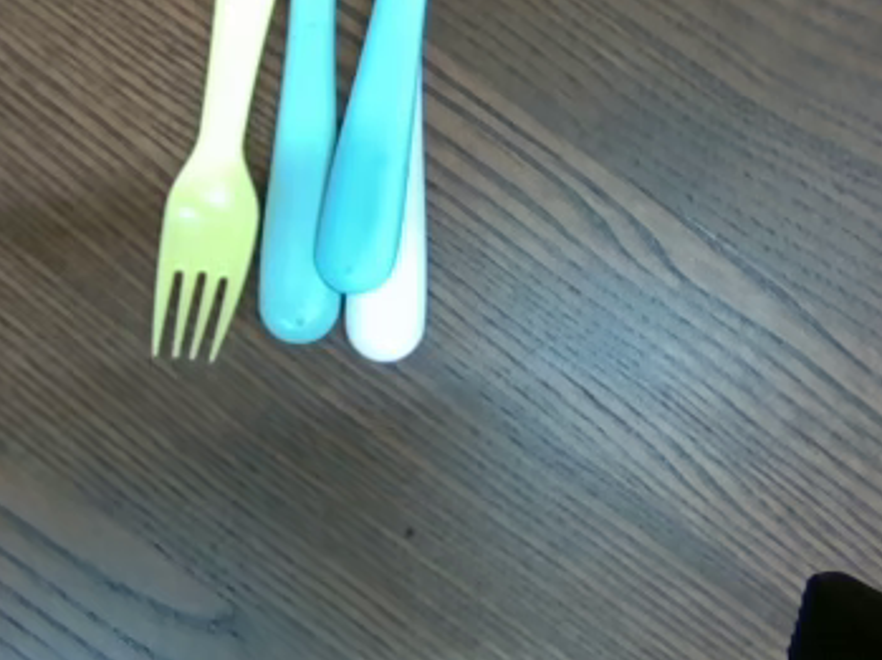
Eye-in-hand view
how far ahead of the gripper tips is the yellow fork at (208,223) along its axis
Roughly is fine. Answer in a sentence. -> The remaining forward travel before the fingers are even with the yellow fork at (208,223) is 14 cm.
how far ahead of the gripper tips is the spoon at (387,309) along its axis
Roughly is fine. Answer in a sentence. -> The remaining forward travel before the fingers are even with the spoon at (387,309) is 13 cm.
Give me the side offset to the yellow fork at (208,223), measured from the fingertips. Roughly is fine. Answer in a sentence. -> Measured sideways from the fingers, the position of the yellow fork at (208,223) is 5 cm to the left.
